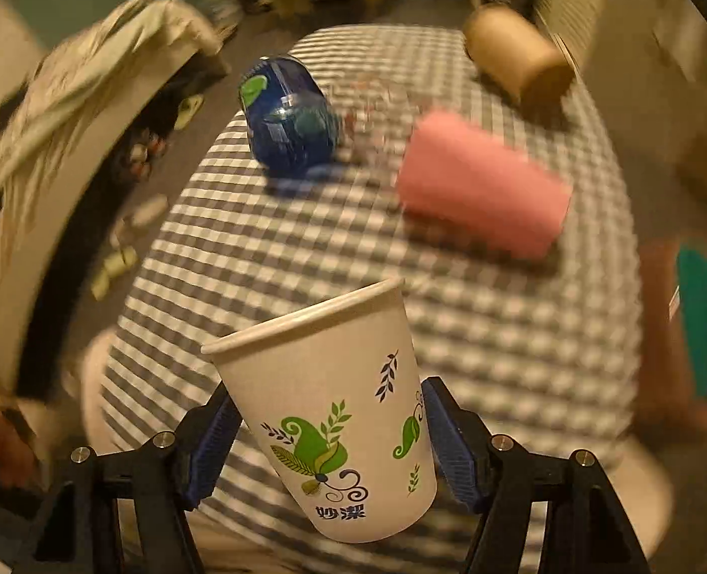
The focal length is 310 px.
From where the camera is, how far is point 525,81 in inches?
7.61

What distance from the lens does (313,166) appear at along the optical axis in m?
0.240

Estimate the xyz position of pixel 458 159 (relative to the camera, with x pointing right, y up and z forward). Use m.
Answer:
(0.058, 0.069, 0.153)

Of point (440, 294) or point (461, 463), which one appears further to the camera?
point (440, 294)

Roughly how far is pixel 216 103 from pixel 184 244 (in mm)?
1377

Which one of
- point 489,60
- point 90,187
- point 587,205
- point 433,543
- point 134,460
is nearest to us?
point 134,460

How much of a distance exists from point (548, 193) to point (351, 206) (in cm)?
13.5

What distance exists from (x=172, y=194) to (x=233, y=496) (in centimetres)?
115.6

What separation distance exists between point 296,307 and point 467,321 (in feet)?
0.352

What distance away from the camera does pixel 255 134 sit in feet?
0.642

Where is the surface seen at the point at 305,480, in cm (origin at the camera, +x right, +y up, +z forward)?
(-1.4, -6.1, 8.4)

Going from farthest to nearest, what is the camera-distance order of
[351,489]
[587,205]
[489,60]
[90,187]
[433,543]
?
[90,187], [489,60], [587,205], [433,543], [351,489]

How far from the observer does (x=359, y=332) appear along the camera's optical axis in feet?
0.261

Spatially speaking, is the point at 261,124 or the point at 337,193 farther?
the point at 337,193

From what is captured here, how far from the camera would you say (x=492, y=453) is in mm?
70

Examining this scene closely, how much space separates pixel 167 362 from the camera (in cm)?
19.6

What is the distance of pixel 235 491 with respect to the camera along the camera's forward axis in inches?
6.10

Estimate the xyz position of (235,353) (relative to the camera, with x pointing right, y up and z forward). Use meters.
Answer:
(-0.030, -0.017, 0.075)

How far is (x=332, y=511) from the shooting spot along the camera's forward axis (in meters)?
0.086

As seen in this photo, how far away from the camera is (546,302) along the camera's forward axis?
17.1cm

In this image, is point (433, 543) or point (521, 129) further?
point (521, 129)

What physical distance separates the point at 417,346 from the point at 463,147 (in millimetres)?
116

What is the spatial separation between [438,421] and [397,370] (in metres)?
0.027
